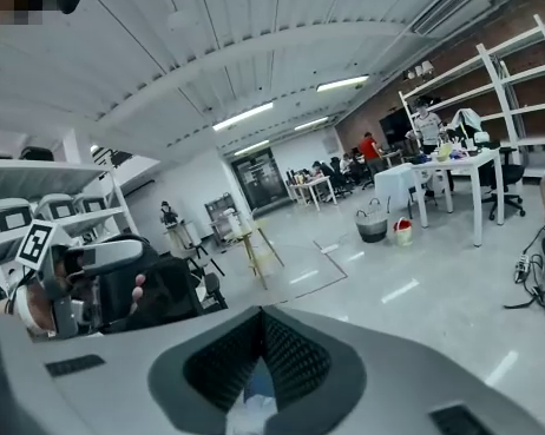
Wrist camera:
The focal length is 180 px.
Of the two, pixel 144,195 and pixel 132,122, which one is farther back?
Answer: Pixel 144,195 is the more distant one.
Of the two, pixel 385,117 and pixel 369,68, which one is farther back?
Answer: Pixel 385,117 is the more distant one.
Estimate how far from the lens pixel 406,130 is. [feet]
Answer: Estimated at 11.8 feet.
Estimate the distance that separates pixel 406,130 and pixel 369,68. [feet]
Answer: Somewhere around 5.7 feet.
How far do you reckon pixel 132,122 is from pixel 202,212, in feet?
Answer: 9.0 feet or so.
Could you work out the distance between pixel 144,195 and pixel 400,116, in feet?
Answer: About 22.8 feet apart.
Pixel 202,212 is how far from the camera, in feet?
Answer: 14.8 feet.
